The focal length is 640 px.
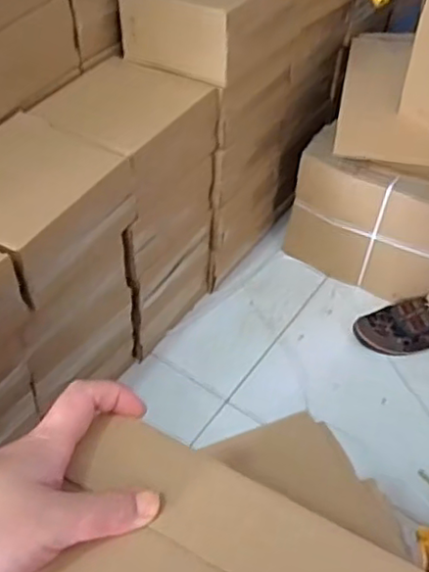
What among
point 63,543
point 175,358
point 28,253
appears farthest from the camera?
point 175,358

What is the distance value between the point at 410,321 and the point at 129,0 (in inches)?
27.03

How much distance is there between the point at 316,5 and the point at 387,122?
214 mm

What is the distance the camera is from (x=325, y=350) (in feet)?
3.708

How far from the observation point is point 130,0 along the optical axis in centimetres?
91.8

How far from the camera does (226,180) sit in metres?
1.031

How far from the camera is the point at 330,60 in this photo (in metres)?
1.161

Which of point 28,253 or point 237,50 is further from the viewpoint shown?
point 237,50

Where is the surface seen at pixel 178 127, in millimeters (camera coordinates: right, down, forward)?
(-50, -211, 853)

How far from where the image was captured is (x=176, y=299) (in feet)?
3.562

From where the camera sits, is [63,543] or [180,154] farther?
[180,154]

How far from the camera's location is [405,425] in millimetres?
1040

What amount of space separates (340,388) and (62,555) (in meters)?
0.825

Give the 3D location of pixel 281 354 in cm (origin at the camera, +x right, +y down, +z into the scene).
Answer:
(11.2, 11.7, 111.5)

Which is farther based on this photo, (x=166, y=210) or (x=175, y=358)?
(x=175, y=358)

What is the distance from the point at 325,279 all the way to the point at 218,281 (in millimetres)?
208

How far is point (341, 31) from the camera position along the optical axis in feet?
3.687

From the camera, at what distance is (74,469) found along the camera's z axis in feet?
1.116

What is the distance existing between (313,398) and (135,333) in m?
0.311

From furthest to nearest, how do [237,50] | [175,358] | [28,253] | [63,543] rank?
[175,358], [237,50], [28,253], [63,543]

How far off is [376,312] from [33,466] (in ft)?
2.988

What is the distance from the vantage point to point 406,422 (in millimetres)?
1045

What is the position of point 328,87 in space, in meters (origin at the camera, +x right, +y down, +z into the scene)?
(0.207, -0.368, 1.206)
